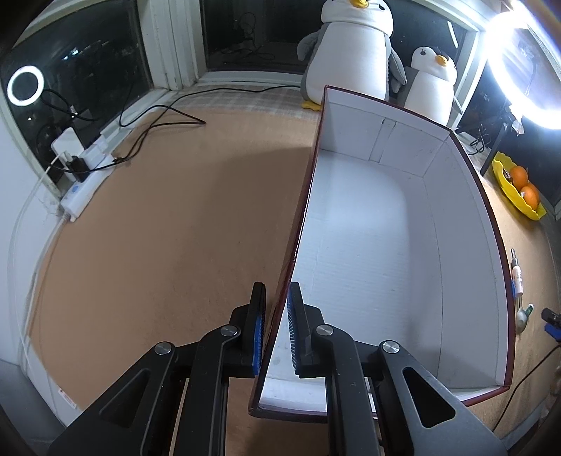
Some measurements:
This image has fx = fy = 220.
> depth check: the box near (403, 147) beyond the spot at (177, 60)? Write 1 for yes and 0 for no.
0
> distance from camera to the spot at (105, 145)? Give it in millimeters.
265
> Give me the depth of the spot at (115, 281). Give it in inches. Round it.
7
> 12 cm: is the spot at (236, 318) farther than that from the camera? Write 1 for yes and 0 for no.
0
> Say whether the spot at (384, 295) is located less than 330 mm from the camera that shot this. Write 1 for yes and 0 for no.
1
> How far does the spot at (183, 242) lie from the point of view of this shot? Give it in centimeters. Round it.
22
